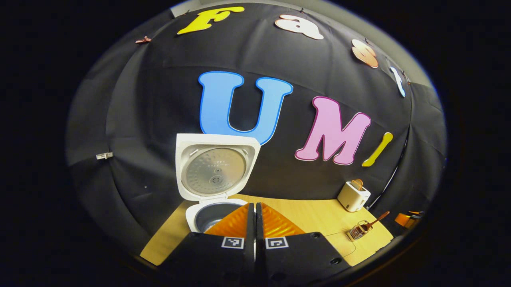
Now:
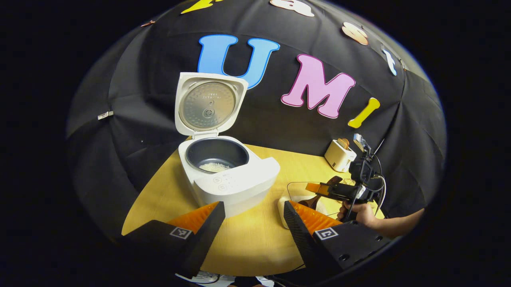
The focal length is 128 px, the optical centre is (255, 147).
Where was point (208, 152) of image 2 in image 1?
[216, 215]
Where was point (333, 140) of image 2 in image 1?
[347, 182]
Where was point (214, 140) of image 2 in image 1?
[223, 205]
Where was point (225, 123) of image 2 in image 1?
[235, 187]
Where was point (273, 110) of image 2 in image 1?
[287, 166]
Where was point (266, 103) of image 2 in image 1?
[278, 160]
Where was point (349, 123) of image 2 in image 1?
[363, 164]
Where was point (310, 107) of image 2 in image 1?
[326, 158]
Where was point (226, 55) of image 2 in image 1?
[231, 101]
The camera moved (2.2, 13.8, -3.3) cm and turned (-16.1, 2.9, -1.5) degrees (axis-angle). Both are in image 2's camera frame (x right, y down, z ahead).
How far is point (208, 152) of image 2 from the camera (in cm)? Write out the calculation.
Same point in image 1: (216, 215)
Lens distortion: too large to triangulate
Estimated depth ≈ 48.2 cm
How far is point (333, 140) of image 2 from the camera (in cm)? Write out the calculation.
Same point in image 1: (347, 182)
Lens distortion: too large to triangulate
Estimated depth ≈ 73.0 cm
